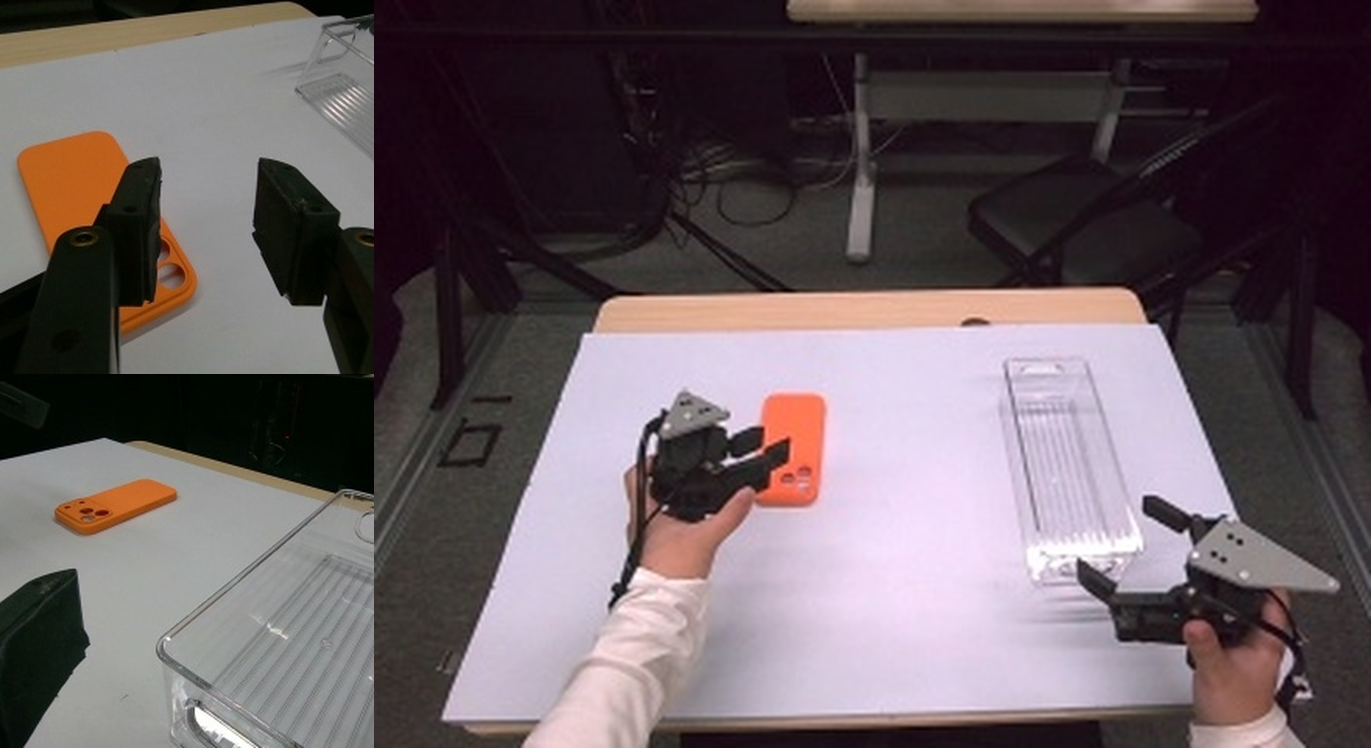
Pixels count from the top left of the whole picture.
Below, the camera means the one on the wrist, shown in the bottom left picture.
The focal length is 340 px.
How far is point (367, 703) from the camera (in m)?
0.213
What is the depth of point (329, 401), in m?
1.723
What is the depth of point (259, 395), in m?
1.605
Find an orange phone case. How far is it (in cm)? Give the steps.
Location: (117, 504)
Endpoints: (61, 523), (173, 489)
Size in the image = √((173 - 61)² + (523 - 489)²) = 117 px
Physical size ≈ 15.3 cm
Depth = focal length × physical size / size in the image = 340 × 15.3 / 117 = 44.5 cm
